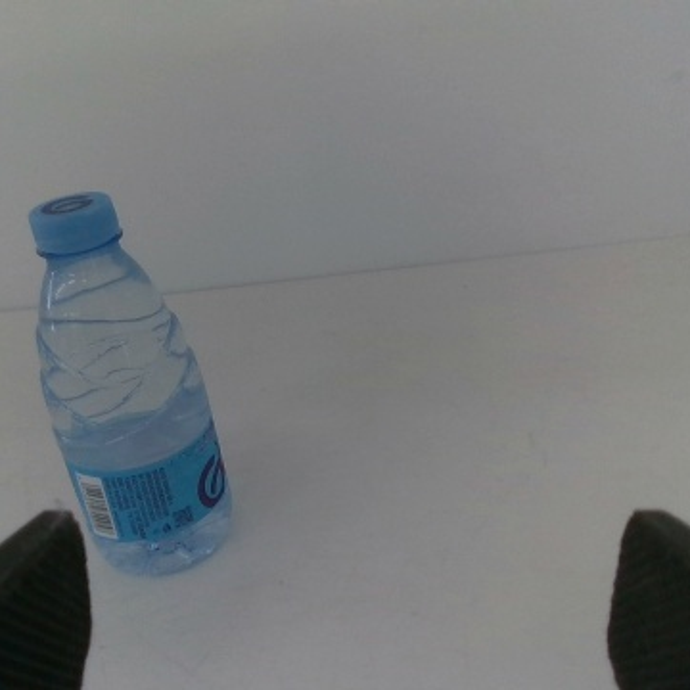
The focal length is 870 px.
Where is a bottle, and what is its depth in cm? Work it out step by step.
Location: (131, 391)
Edges: (68, 196), (175, 572)
Size in pixels = sqrt((175 - 68)**2 + (572 - 196)**2) = 391 px
True size ~ 16.7 cm
Distance from the camera = focal length * true size / size in pixels = 870 * 16.7 / 391 = 37.2 cm
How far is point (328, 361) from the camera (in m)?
0.538
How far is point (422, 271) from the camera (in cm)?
63.6
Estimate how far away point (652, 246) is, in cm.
62.5
